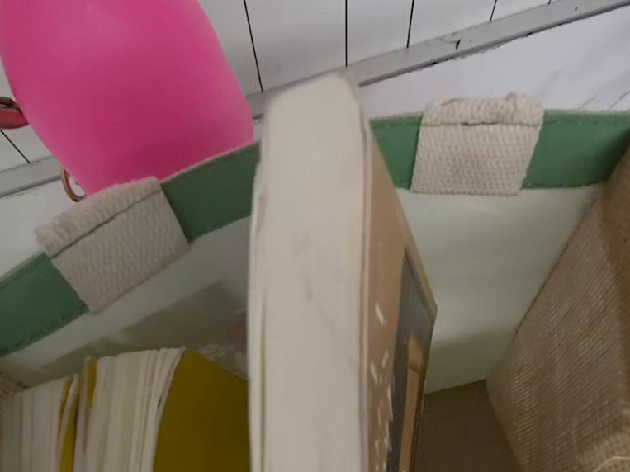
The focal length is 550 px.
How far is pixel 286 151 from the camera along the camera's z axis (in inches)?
3.16

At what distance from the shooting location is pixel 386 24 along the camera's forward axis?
46.8cm

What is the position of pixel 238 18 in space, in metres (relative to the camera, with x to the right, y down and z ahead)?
(-0.054, -0.141, 0.416)

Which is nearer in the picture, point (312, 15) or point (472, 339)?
point (472, 339)

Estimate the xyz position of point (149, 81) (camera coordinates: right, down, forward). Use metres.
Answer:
(-0.055, -0.047, 0.194)

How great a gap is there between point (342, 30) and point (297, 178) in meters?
0.41

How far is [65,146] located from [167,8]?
0.189 feet

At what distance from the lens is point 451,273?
22.9 centimetres

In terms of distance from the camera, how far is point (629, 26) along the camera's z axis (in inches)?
19.18

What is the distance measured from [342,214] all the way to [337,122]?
1.3 cm

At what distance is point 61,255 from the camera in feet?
0.53

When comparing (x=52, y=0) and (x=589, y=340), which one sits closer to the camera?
(x=52, y=0)

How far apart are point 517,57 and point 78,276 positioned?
16.44 inches

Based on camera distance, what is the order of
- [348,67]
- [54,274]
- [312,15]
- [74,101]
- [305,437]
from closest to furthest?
[305,437] < [54,274] < [74,101] < [312,15] < [348,67]

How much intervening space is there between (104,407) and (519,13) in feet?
1.53

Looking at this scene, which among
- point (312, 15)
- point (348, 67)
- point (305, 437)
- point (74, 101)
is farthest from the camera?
point (348, 67)

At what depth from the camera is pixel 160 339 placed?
7.68 inches

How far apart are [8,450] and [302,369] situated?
0.14 metres

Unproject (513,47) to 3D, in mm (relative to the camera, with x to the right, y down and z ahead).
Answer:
(164, -142, 484)

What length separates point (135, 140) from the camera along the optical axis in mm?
203

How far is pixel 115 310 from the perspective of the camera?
181 millimetres

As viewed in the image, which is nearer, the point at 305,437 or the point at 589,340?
the point at 305,437

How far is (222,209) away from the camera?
0.17m
